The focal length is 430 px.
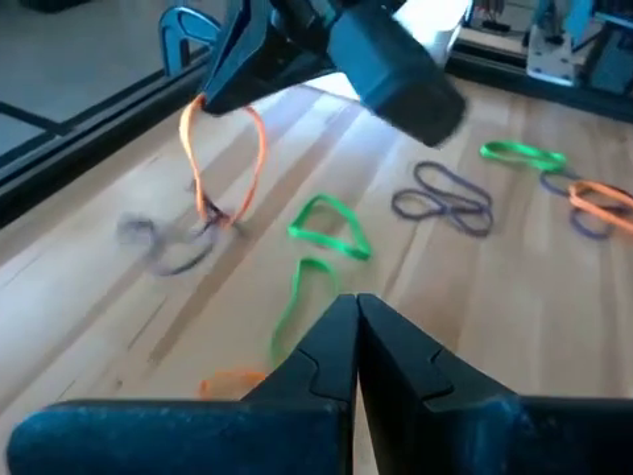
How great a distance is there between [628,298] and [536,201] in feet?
0.321

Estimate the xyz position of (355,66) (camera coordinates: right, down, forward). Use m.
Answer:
(0.012, -0.052, 0.130)

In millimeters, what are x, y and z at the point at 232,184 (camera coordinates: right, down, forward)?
(-61, -39, 312)

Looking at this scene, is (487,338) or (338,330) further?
(487,338)

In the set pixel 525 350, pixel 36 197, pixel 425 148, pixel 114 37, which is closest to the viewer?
pixel 525 350

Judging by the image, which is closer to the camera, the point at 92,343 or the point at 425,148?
the point at 92,343

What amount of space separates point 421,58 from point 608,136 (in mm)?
397

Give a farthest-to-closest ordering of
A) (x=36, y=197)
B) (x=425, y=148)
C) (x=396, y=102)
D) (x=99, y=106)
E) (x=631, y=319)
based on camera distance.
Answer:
(x=99, y=106)
(x=425, y=148)
(x=36, y=197)
(x=631, y=319)
(x=396, y=102)

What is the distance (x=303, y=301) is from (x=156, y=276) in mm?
86

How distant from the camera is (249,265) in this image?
0.846 feet

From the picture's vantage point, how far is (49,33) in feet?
8.279

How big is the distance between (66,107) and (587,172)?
2.184 meters

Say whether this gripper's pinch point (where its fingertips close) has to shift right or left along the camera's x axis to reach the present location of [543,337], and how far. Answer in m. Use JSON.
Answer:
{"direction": "right", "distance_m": 0.118}

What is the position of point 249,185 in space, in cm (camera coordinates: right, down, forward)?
(-4.9, -3.8, 31.3)

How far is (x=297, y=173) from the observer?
0.329 metres

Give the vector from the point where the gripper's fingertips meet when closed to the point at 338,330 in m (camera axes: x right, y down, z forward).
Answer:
(-0.007, -0.002, -0.028)

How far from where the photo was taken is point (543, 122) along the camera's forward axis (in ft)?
1.415

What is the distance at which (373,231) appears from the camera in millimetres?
290

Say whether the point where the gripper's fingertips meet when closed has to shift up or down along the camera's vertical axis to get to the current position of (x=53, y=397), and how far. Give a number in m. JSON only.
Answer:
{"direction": "down", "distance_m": 0.052}

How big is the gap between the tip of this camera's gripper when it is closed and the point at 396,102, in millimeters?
65

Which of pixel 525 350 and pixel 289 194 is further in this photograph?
pixel 289 194

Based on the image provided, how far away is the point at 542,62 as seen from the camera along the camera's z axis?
19.19 inches

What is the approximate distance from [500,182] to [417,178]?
7.1 cm

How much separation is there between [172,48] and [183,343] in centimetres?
36.8

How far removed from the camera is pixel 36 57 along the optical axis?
7.541ft

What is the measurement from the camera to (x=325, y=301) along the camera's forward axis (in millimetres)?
243

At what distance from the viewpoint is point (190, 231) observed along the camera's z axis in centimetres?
27.4
